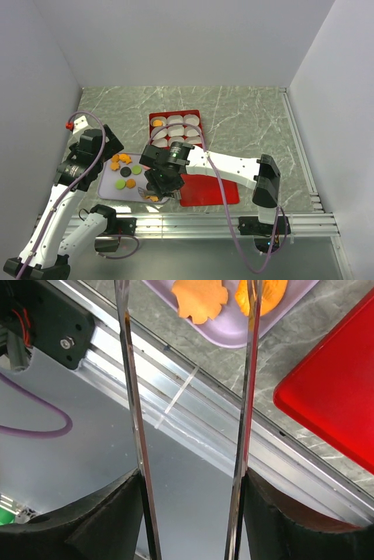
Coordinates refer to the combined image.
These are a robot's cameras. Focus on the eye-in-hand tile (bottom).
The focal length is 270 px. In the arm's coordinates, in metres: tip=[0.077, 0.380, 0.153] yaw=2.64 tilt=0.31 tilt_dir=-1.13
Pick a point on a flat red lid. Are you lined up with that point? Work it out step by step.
Flat red lid: at (352, 394)
Going straight down, the gripper lands at: (234, 368)
Gap right in the image ≈ 0.109 m
Gap up in the image ≈ -0.013 m
Image right, in the arm's axes = (cos(yaw), sin(yaw)) = (cos(2.64), sin(2.64)) = (-0.877, 0.481)
Image up, in the arm's axes = (-sin(yaw), cos(yaw)) = (-0.481, -0.877)
Move = gap right * image right + gap up * image up = 0.109 * (-0.877, 0.481) + (-0.013) * (-0.481, -0.877) = (-0.089, 0.064) m
Goal = tip + move = (0.077, 0.380) + (-0.089, 0.064) = (-0.012, 0.444) m
Length of the move = sqrt((-0.089)^2 + 0.064^2) = 0.110 m
Lined up (within 0.02 m)? 0.110 >= 0.02, so no
